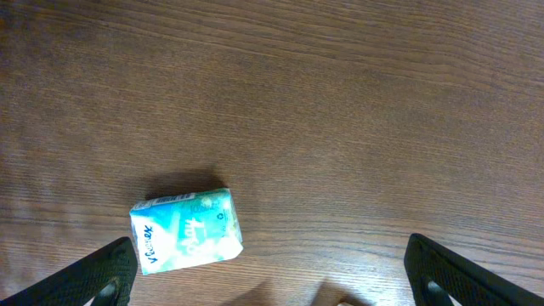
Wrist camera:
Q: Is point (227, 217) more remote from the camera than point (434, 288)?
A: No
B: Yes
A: B: Yes
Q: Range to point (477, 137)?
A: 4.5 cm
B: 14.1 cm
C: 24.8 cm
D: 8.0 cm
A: C: 24.8 cm
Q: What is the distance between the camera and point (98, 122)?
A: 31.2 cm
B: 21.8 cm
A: B: 21.8 cm
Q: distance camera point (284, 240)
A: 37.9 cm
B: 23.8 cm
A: B: 23.8 cm
